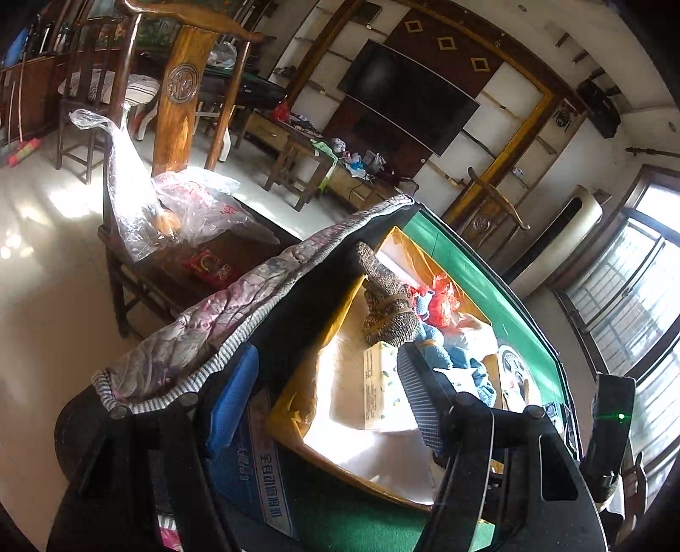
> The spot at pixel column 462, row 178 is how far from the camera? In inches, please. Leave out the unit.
81.4
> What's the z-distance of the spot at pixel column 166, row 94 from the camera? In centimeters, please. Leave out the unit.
36.5
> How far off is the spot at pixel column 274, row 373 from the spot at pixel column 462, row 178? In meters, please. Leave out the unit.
2.510
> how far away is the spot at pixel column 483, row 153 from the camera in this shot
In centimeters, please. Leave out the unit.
185.7
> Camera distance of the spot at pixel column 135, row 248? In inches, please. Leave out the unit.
16.3
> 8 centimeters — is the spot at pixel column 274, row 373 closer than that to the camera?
no
